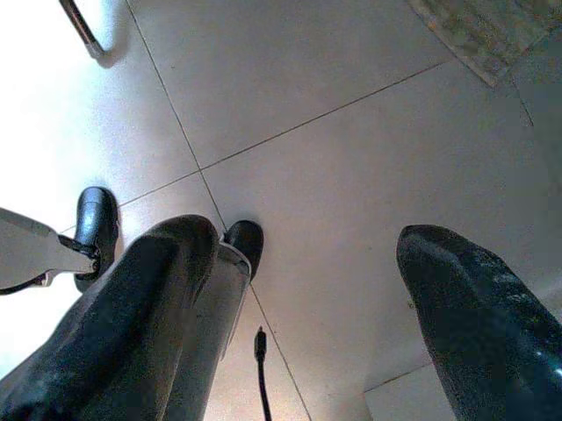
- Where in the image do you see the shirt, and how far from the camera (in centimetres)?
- not visible
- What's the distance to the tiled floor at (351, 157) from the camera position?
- ~62.2 centimetres
